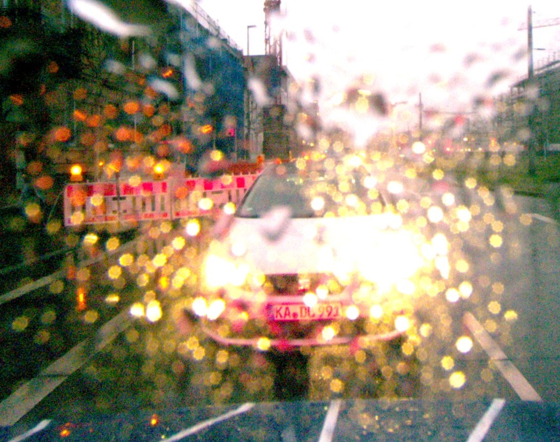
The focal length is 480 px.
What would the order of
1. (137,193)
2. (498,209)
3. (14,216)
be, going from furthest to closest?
(14,216) → (498,209) → (137,193)

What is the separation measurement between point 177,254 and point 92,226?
187 cm

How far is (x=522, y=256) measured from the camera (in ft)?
22.9

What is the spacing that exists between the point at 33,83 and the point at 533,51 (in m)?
24.3

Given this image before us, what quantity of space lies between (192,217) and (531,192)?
1078 cm

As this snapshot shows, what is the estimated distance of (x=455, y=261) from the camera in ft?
22.9

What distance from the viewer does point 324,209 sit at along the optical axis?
18.6 feet

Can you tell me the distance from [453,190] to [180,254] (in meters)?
10.8

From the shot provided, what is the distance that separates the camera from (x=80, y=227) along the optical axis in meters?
10.9

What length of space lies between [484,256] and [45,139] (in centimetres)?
1437

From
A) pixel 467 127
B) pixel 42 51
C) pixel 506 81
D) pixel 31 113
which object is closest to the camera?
pixel 42 51

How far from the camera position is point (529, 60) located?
24751 millimetres

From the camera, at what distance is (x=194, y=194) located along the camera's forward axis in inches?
457

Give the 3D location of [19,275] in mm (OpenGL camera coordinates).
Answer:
(-3744, -726, -7840)

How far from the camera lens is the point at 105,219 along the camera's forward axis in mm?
11258

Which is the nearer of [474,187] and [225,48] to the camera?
[474,187]

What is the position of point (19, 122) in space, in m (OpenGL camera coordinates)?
(-8.04, 3.21, -16.07)

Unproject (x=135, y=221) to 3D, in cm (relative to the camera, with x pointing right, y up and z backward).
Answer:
(-309, 9, -1128)

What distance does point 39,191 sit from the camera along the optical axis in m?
13.3

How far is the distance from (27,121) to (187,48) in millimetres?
10125

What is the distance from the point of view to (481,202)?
13.6 m

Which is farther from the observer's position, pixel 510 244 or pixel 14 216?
pixel 14 216

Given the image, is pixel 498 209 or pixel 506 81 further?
pixel 506 81
